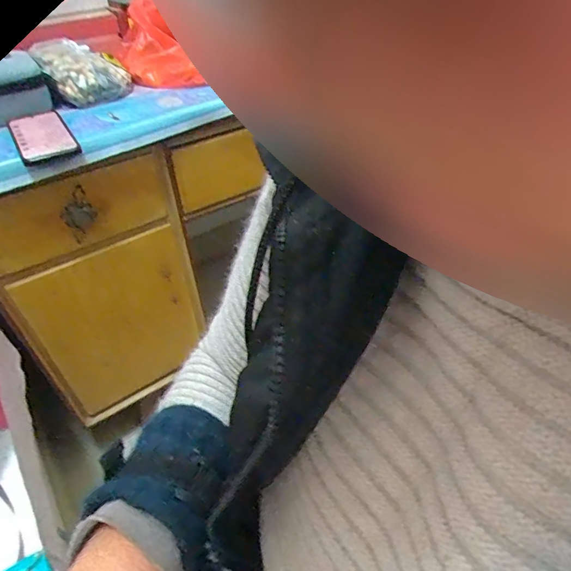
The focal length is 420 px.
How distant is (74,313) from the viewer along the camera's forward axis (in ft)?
2.71

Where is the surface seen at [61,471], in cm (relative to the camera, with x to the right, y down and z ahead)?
(-50.1, 41.6, 93.7)

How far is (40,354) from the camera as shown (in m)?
0.82

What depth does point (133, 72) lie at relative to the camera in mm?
807

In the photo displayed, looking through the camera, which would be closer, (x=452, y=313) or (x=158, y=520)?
(x=452, y=313)

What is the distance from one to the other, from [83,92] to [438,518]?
2.641ft

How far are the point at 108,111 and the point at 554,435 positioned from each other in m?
0.78

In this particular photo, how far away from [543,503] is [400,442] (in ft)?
0.20

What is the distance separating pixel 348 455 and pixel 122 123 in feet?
2.26

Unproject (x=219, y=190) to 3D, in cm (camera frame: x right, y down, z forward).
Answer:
(-13.6, -19.5, 86.1)

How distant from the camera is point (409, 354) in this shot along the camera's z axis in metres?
0.16

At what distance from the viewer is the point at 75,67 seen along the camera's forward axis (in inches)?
28.13

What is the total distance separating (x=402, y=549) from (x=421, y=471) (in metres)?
0.03

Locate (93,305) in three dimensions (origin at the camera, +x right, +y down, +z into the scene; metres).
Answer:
(-0.388, 0.040, 0.847)

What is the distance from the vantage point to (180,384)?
0.34 metres

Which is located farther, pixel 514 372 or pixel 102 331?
pixel 102 331

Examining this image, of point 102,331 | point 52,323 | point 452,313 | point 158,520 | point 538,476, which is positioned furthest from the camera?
point 102,331

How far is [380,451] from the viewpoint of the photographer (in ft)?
0.54

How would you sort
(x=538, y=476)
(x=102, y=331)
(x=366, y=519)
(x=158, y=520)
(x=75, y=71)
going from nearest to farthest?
(x=538, y=476), (x=366, y=519), (x=158, y=520), (x=75, y=71), (x=102, y=331)

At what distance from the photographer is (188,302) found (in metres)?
1.01

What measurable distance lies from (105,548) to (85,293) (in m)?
0.67

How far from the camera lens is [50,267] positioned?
731 millimetres

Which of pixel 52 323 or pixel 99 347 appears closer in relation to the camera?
pixel 52 323
